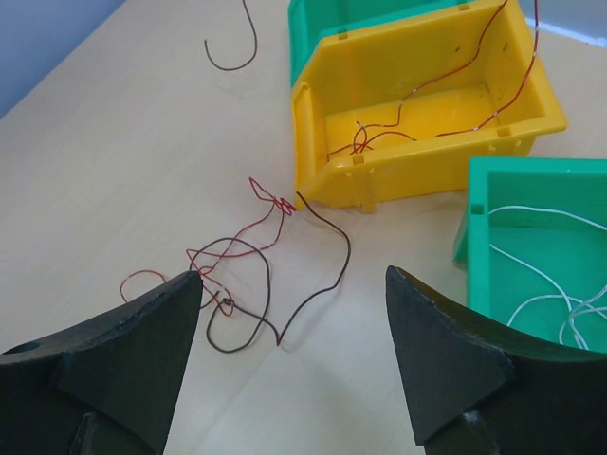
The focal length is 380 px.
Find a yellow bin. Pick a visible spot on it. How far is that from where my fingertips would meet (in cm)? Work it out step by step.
Where the fingertips would meet: at (292, 278), depth ~ 14.9 cm
Yellow bin: at (353, 84), depth ~ 32.0 cm
Forward = object depth - fingertip depth = 32.0 - 14.9 = 17.1 cm
Right of the fingertips ~ 4.6 cm
Down from the fingertips ~ -14.4 cm
Total distance = sqrt(forward**2 + right**2 + down**2) = sqrt(17.1**2 + 4.6**2 + (-14.4)**2) = 22.8 cm
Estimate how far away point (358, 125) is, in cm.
34.0
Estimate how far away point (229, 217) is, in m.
0.340
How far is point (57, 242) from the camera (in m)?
0.382
